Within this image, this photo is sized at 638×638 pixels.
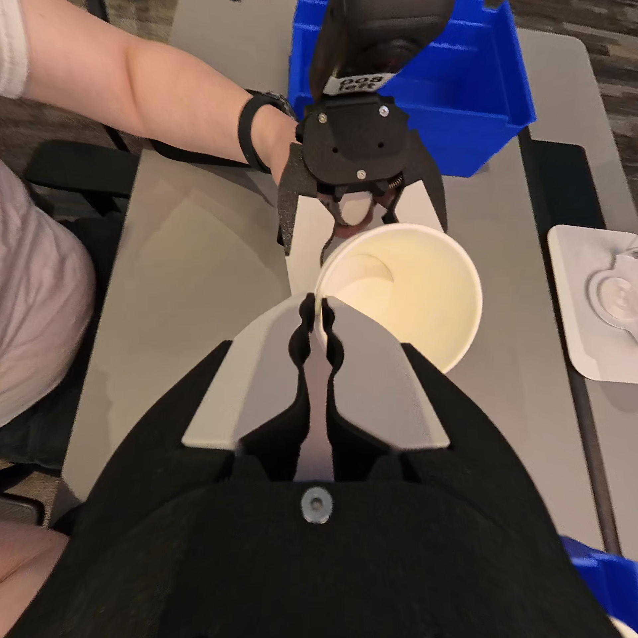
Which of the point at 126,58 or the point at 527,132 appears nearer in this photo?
the point at 126,58

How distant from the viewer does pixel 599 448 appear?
32.4 centimetres

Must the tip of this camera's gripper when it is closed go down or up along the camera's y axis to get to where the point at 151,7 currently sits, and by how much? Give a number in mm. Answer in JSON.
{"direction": "up", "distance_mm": 1604}

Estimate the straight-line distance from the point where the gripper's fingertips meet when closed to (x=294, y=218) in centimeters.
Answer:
6.9

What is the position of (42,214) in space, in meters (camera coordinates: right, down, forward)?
(-0.388, -0.146, 0.375)

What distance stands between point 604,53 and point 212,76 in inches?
113.55

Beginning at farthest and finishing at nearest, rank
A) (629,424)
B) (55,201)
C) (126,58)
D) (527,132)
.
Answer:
(55,201), (527,132), (629,424), (126,58)

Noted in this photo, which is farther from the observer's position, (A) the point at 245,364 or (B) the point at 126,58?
(B) the point at 126,58

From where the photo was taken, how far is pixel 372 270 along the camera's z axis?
0.179 meters

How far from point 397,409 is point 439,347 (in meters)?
0.103

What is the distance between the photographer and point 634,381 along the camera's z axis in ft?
1.140

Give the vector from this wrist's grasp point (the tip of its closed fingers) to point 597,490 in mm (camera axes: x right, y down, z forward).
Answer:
(325, 210, 169)

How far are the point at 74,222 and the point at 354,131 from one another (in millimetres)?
558

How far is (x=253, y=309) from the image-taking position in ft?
1.081

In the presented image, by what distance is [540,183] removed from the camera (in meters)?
0.424

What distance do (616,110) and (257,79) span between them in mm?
2399

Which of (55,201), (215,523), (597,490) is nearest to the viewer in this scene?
(215,523)

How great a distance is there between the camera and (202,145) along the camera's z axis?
0.303 meters

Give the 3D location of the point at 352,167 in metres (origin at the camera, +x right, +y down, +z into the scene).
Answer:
(0.021, -0.099, 0.174)

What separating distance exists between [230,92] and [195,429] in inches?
12.89

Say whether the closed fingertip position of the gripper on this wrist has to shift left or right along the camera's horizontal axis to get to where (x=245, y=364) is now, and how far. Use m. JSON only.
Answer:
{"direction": "left", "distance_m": 0.023}

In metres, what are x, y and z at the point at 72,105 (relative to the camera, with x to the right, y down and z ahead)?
(-0.271, -0.235, 0.295)

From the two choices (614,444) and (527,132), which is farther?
(527,132)

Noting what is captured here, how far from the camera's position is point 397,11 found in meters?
0.096

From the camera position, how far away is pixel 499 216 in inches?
15.73

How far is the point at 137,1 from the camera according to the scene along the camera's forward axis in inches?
54.53

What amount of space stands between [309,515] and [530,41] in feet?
2.738
